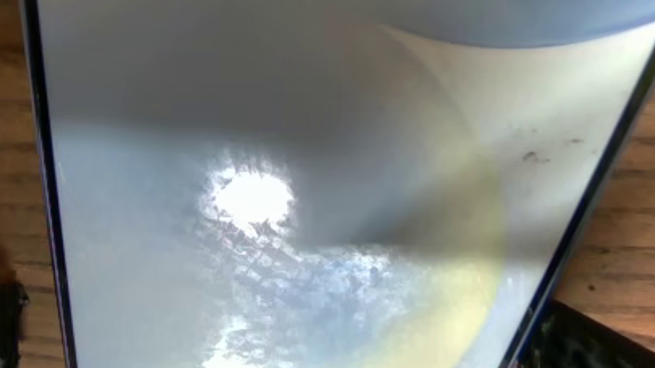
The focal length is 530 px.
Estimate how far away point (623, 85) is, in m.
0.063
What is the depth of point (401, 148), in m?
0.069
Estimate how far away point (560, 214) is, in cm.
7.3
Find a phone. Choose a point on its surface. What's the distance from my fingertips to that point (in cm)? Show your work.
Where the fingertips would meet: at (268, 321), depth ≈ 9.5 cm
Phone: at (354, 26), depth ≈ 6.1 cm
Forward = object depth - fingertip depth = 6.1 - 9.5 = -3.4 cm
Right of the fingertips ≈ 1.0 cm
Down from the fingertips ≈ -4.6 cm
Distance = √(forward² + right² + down²) = √((-3.4)² + 1.0² + (-4.6)²) = 5.8 cm
